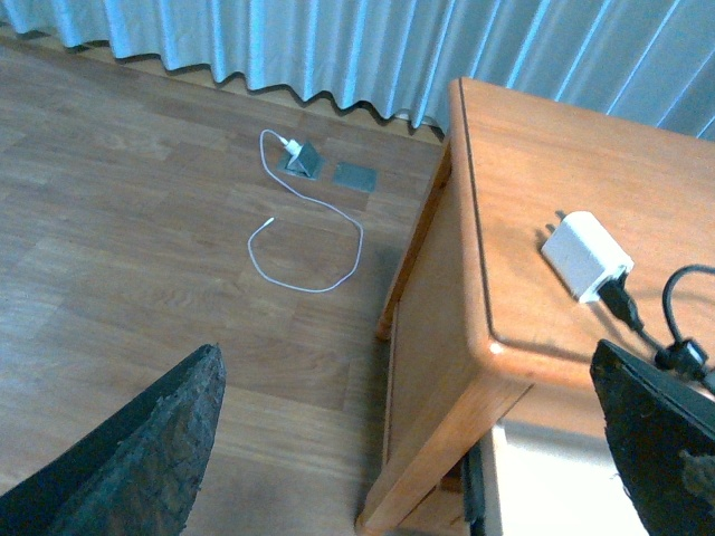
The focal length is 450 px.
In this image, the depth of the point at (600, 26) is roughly 3.9 feet.
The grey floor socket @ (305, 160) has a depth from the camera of 4.0 feet.
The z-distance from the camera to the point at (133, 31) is 4.6 feet.
